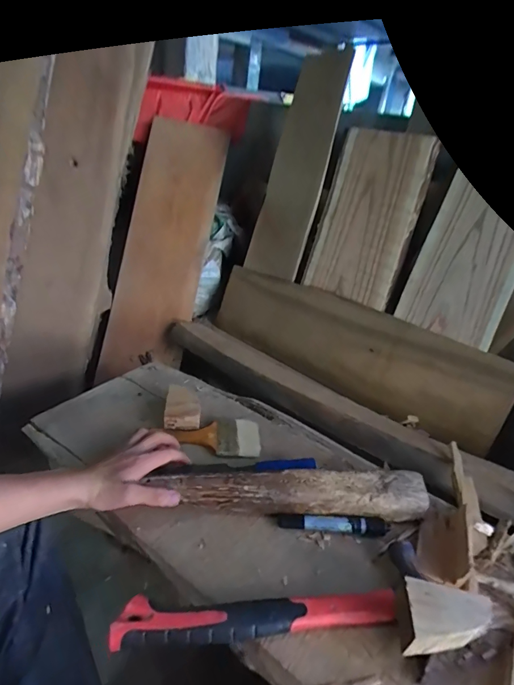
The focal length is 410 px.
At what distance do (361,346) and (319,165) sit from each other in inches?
17.68

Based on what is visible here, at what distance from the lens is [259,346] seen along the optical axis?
3.506ft

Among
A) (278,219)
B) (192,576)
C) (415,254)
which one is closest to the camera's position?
(192,576)

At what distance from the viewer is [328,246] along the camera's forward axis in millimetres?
978

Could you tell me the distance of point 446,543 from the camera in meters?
0.505

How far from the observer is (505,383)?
0.749 meters

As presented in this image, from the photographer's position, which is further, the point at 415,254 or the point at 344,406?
the point at 415,254

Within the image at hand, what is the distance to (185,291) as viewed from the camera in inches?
44.35

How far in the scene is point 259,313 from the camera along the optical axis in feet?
3.479

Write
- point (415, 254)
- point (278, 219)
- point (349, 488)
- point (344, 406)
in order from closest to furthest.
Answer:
point (349, 488) < point (344, 406) < point (415, 254) < point (278, 219)

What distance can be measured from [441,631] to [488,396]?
499 millimetres

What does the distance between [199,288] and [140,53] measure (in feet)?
1.844

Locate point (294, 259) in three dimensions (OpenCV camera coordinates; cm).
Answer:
(9.4, -20.8, 103.1)

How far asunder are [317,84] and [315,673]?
3.525ft

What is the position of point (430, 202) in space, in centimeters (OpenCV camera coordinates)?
(36.3, -29.3, 85.5)

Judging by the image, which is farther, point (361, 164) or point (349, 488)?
point (361, 164)

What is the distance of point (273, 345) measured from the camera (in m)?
1.045

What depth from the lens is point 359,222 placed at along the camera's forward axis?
940 millimetres

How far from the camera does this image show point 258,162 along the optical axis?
1.274 meters

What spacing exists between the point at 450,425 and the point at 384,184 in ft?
1.744

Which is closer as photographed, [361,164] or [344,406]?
[344,406]

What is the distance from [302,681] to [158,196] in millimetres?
1129

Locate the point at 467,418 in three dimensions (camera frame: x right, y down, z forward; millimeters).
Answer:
(397, 144, 772)
